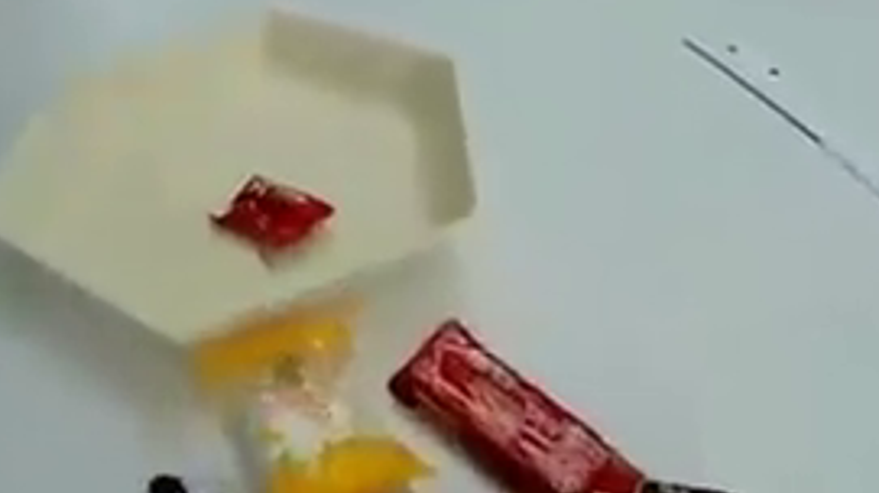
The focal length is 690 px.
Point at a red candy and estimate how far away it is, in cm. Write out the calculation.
Pixel: (517, 432)
Opposite edges: (487, 468), (547, 395)
Span in the image = sqrt((547 - 487)^2 + (468 - 395)^2) = 94 px
Physical span: about 3.0 cm
Distance = focal length * physical span / span in the image = 690 * 3.0 / 94 = 22.0 cm
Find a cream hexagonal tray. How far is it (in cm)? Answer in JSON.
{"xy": [105, 189], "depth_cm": 29.5}
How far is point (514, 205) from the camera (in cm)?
29.4
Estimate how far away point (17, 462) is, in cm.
21.1
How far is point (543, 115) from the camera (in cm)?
34.2
